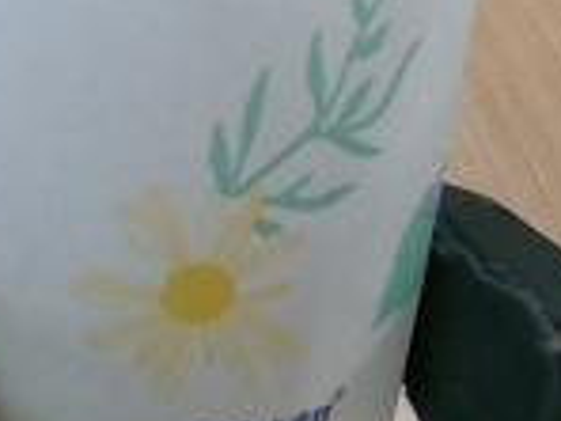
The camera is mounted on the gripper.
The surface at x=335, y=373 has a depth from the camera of 81 millimetres.
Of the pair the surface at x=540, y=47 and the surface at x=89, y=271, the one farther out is the surface at x=540, y=47.
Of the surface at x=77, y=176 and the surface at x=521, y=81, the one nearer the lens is the surface at x=77, y=176.
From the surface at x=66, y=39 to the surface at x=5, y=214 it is 17 millimetres.
